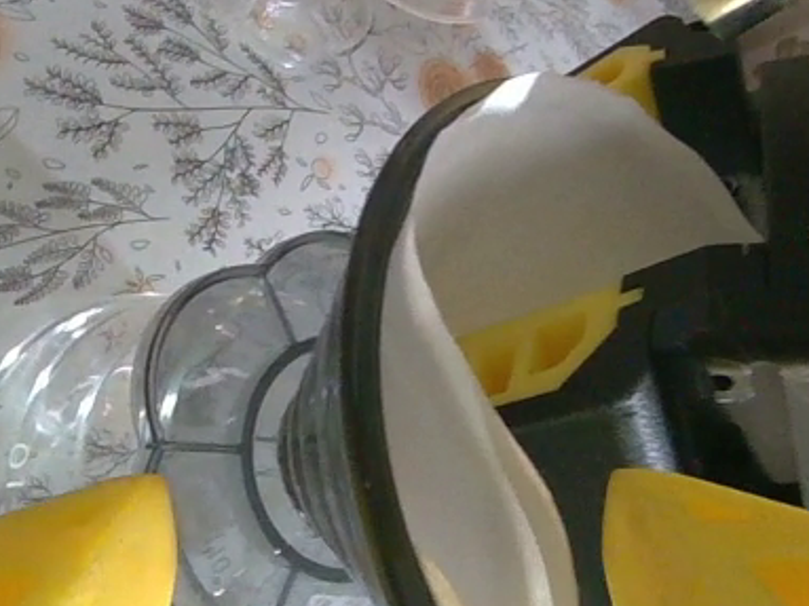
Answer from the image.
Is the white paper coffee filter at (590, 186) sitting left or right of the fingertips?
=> Right
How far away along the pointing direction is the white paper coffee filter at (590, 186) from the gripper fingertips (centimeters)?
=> 6.4 cm
